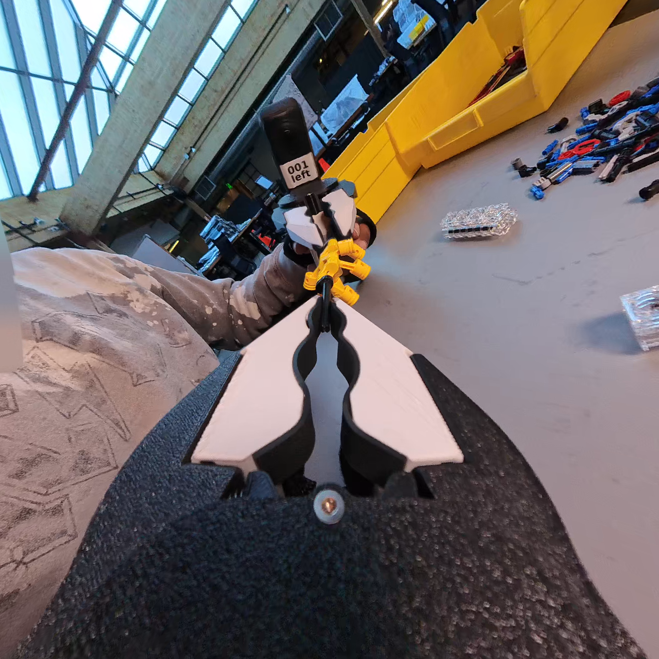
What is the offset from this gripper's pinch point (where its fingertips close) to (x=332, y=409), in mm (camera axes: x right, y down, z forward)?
(3, 87, 97)

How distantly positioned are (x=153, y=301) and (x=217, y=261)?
343.9 cm

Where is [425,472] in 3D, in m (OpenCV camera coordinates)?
(0.021, 0.032, 0.062)

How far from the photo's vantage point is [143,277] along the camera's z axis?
0.382 m

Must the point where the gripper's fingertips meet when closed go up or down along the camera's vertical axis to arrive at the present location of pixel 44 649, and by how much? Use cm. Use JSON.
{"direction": "down", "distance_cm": 6.0}

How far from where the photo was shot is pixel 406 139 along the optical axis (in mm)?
454

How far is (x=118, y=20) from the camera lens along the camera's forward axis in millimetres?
4301

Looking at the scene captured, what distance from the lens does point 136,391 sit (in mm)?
264

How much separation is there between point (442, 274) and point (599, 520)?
0.652 ft

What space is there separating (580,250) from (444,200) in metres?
0.213

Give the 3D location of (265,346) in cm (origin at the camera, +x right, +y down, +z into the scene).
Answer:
(-2.3, 0.6, 10.0)

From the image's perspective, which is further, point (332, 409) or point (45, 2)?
point (45, 2)

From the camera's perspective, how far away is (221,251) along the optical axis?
3.588m

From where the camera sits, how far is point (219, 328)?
0.455 meters

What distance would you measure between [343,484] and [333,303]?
0.438ft

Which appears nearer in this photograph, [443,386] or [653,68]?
[443,386]

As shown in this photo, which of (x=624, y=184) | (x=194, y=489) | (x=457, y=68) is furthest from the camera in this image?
(x=457, y=68)

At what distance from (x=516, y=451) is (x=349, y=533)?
0.045 m

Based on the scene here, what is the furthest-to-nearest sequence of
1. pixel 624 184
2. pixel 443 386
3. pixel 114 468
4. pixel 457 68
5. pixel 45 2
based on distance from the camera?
pixel 45 2 > pixel 457 68 > pixel 114 468 > pixel 624 184 > pixel 443 386

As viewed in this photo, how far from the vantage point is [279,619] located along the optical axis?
0.039 metres

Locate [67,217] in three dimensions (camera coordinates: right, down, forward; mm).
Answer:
(-4539, -1944, 4795)

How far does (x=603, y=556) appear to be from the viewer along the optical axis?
9.5cm

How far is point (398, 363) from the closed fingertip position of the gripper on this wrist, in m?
0.070

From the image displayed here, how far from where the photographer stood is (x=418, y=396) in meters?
0.080

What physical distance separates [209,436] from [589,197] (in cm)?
27.3

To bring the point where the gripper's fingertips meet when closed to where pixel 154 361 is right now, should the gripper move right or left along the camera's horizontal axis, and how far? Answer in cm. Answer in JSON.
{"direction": "left", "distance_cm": 18.5}
